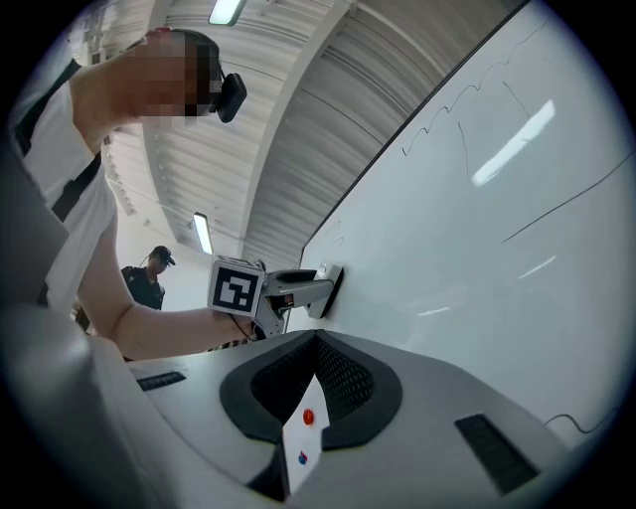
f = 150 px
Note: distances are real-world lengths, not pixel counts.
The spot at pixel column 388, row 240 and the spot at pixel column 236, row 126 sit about 185 cm from each other.
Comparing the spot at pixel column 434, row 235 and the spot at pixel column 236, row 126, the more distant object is the spot at pixel column 236, row 126.
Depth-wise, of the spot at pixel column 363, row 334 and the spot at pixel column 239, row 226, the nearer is the spot at pixel column 363, row 334.
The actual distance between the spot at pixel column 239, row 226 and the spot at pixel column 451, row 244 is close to 267 cm.
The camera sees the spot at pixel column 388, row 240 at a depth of 21 cm.
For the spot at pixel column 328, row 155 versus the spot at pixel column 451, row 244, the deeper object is the spot at pixel column 328, row 155.
